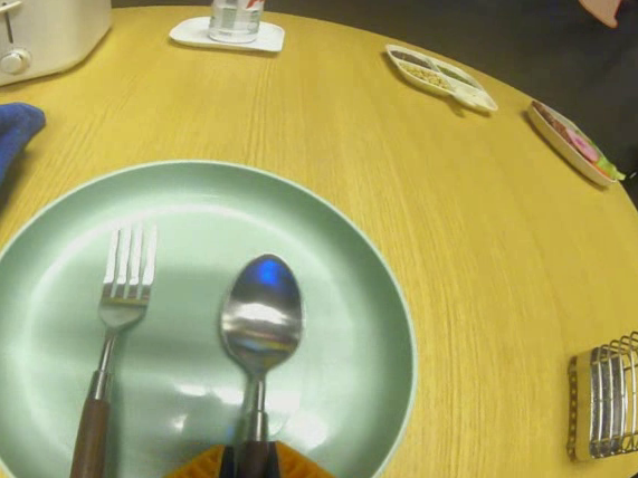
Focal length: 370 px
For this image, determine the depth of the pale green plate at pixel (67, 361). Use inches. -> 5.0
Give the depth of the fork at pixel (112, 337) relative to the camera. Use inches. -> 5.5
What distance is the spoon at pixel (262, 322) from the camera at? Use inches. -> 6.3
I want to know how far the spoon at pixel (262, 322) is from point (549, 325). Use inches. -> 9.2
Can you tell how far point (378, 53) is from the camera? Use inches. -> 21.1
